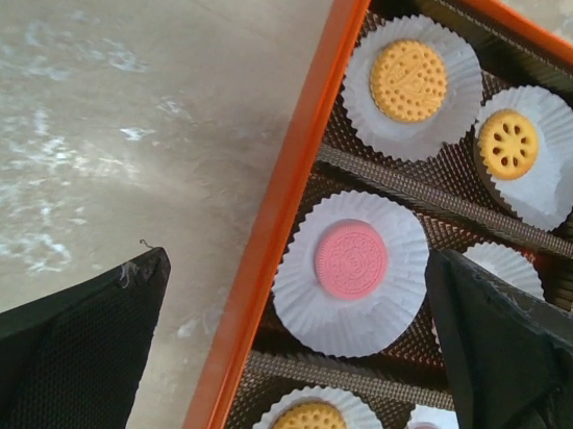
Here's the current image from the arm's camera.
- lateral gap from the fingertips to the orange tray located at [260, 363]: Left: 1 in
